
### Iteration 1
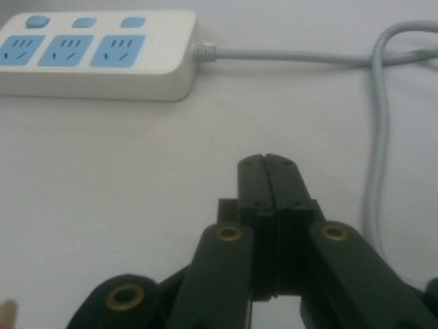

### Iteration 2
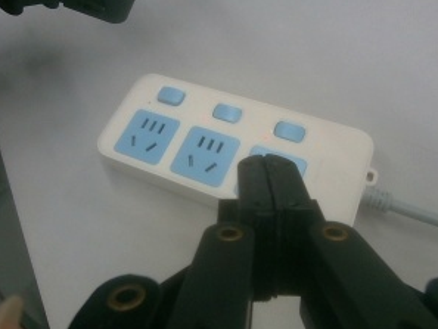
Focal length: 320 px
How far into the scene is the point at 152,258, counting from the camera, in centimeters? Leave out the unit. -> 20.3
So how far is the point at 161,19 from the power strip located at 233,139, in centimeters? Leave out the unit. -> 16.6
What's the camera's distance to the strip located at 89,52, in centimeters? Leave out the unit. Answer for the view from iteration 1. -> 23.6
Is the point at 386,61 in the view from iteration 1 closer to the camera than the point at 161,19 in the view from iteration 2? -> Yep.
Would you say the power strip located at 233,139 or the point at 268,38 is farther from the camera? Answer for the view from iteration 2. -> point at 268,38
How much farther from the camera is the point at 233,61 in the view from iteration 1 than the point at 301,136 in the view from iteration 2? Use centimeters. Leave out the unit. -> 6.1
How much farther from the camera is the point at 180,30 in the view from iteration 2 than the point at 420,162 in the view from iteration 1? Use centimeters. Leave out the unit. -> 10.0
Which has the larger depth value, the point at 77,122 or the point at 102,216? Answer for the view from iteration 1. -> point at 77,122
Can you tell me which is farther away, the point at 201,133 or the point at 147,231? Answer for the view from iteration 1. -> point at 201,133
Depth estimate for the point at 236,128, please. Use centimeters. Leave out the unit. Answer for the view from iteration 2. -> 20.0
